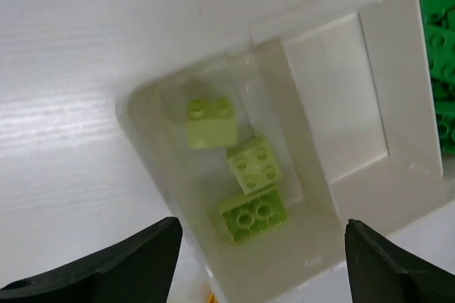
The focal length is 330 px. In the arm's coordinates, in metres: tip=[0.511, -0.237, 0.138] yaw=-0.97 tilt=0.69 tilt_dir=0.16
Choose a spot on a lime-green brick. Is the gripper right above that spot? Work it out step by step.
Lime-green brick: pixel (254, 167)
Spot straight below the gripper: (213, 173)
Offset right in the picture ≈ 0.028 m
Offset up in the picture ≈ 0.007 m
Picture right, in the arm's axes = (cos(yaw), sin(yaw)) = (cos(-0.97), sin(-0.97)) = (0.565, -0.825)
Picture up, in the arm's axes = (-sin(yaw), cos(yaw)) = (0.825, 0.565)
Move = offset right · picture right + offset up · picture up = 0.028 · (0.565, -0.825) + 0.007 · (0.825, 0.565) = (0.022, -0.019) m
Goal = tip + move = (0.511, -0.237) + (0.022, -0.019) = (0.533, -0.256) m
Length of the move = √(0.022² + (-0.019)²) = 0.029 m
Lined up (within 0.02 m)? 0.029 ≥ 0.02, so no
